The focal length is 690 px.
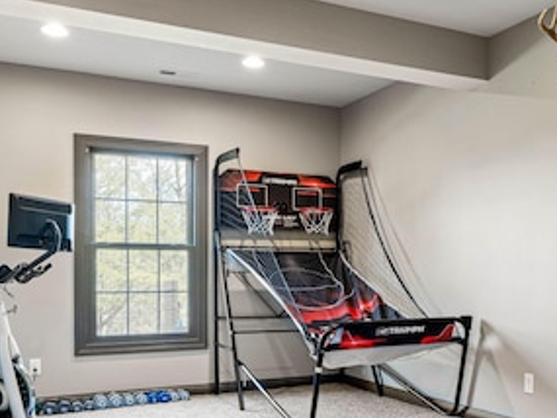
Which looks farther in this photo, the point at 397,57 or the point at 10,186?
the point at 10,186

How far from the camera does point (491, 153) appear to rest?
4621 millimetres

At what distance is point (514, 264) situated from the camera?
14.2ft

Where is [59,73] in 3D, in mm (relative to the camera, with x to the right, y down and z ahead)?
(-1681, -1040, 5905)

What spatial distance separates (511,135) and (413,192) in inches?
48.9

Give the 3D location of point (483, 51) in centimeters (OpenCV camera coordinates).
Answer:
(142, -108, 473)

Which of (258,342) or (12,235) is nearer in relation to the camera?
(12,235)

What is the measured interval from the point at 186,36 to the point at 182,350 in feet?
9.54

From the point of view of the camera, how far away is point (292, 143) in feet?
21.6

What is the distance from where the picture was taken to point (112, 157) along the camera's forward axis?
20.0 feet

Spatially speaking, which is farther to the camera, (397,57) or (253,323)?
(253,323)

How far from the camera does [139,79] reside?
610 cm

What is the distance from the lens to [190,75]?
5.88 m

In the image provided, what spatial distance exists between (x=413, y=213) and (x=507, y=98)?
1.35 m

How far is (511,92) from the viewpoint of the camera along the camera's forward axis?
4464mm

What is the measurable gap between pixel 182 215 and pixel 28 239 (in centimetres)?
169

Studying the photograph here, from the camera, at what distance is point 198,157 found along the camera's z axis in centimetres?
625

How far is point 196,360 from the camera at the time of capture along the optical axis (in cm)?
603

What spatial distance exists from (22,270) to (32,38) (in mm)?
1615

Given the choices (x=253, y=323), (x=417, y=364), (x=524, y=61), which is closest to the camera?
(x=524, y=61)

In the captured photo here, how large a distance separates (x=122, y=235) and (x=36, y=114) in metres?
1.12

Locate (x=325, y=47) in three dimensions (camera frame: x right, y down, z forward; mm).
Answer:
(300, -962, 4292)

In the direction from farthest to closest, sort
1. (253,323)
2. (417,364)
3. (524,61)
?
(253,323), (417,364), (524,61)
